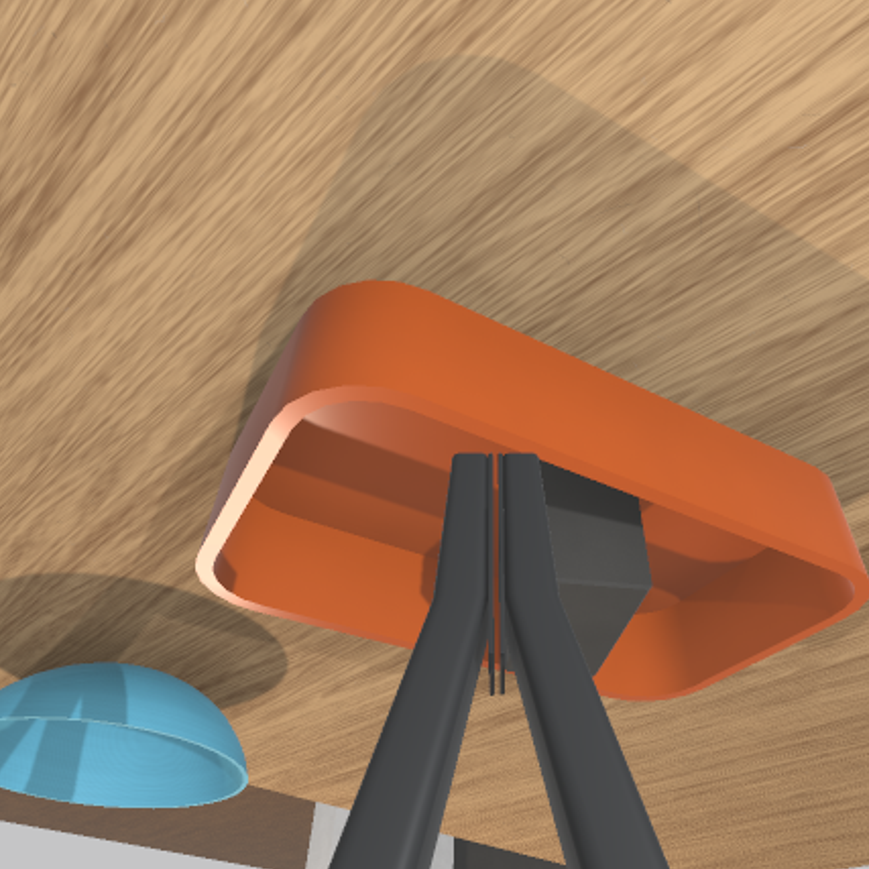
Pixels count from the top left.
Q: Looking at the gripper, is the block seen at (x=595, y=558) off to its left or its right?
A: right
Q: How much lateral travel brings the tool tip in line with the spot at pixel (x=684, y=5)? A rough figure will do. Don't use digits.
A: right by two inches
Q: What forward distance along the tool axis separates the fingertips from the block seen at (x=595, y=558)? A rough figure will do. Don't use digits.
A: two inches
